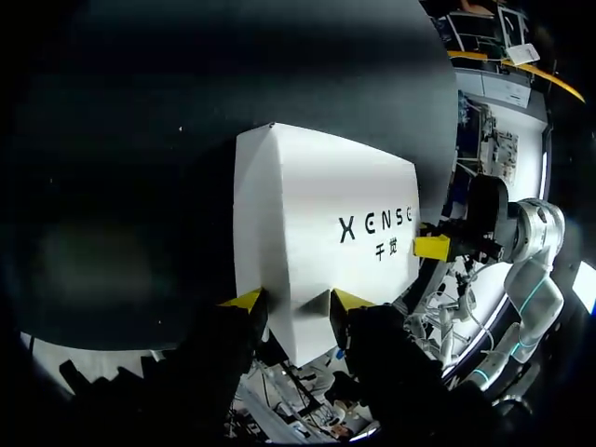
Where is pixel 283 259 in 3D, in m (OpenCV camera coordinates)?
(-0.008, 0.019, 0.091)

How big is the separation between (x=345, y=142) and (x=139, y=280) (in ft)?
0.552

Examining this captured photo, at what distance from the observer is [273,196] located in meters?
0.090

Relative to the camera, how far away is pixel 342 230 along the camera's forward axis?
0.362 feet

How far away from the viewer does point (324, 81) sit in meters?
0.136

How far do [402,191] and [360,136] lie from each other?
0.070 m

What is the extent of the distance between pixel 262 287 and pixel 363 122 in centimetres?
18.0

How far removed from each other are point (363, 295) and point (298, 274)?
0.217 feet

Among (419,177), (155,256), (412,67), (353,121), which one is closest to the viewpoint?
(155,256)

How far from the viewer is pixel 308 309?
9.8cm

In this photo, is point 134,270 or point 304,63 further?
point 304,63

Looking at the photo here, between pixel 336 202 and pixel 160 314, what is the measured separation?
0.518 ft

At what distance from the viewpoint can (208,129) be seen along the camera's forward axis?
0.102 m

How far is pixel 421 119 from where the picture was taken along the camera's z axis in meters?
0.264

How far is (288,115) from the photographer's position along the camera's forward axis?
130 millimetres

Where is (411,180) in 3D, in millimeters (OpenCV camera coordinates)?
(118, -41, 182)

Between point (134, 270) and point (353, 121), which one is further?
point (353, 121)

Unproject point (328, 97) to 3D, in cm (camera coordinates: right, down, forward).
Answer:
(2.4, -10.4, 14.4)

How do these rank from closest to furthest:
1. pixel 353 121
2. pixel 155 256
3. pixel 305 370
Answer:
pixel 155 256
pixel 353 121
pixel 305 370

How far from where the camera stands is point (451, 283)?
3035 mm

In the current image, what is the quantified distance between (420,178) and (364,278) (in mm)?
295

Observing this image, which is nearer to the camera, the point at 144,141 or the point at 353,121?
the point at 144,141

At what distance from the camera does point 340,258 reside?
110 millimetres
